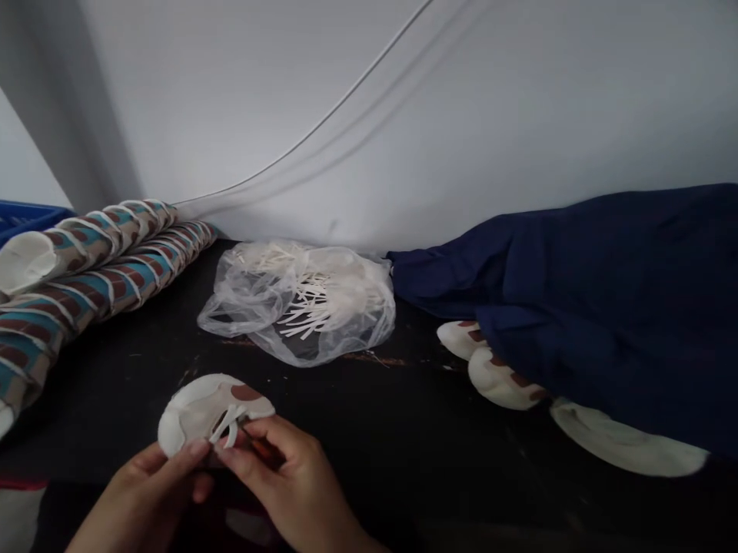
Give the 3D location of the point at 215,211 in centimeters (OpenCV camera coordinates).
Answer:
(-37.1, -22.0, 52.2)

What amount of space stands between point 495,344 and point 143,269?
21.85 inches

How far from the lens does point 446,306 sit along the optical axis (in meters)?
0.563

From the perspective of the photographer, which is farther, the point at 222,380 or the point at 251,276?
the point at 251,276

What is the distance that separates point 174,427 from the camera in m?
0.164

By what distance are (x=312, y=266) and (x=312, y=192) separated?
0.776 feet

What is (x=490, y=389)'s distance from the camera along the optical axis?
0.415 metres

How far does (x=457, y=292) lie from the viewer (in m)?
0.570

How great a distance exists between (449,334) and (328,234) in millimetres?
389

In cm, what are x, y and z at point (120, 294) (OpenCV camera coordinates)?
(-36.7, 3.7, 27.0)

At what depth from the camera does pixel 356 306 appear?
0.471 metres

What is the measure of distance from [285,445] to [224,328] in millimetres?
222

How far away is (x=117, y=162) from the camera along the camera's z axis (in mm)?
382

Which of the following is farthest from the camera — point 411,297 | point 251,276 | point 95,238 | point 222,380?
point 411,297

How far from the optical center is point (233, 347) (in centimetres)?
32.4

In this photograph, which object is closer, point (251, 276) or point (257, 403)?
point (257, 403)

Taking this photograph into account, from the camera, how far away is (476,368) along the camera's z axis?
0.416 m

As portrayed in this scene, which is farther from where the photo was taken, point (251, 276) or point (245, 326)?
point (251, 276)

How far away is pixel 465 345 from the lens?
1.603 feet

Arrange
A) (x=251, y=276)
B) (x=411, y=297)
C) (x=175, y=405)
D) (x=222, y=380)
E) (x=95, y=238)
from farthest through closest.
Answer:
(x=411, y=297) → (x=251, y=276) → (x=95, y=238) → (x=222, y=380) → (x=175, y=405)

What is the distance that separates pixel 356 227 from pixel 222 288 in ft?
1.310

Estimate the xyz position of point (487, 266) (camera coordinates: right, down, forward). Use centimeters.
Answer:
(20.5, -2.4, 55.8)

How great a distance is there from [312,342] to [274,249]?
0.289 m
